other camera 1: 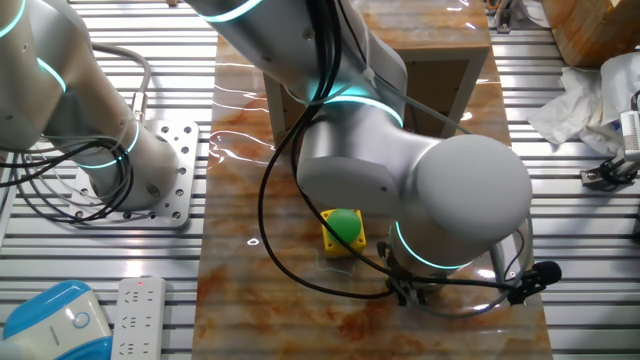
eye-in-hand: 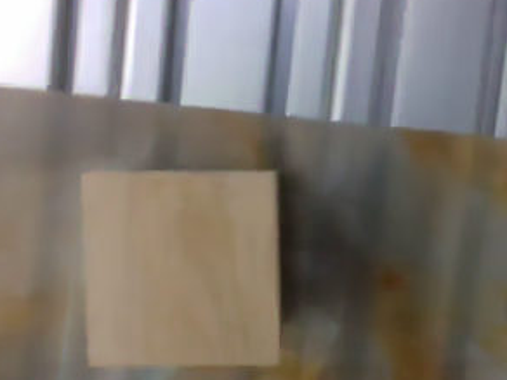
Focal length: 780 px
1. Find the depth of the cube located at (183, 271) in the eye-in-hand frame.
24.0 centimetres
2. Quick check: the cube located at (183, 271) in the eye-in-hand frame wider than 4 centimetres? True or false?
true
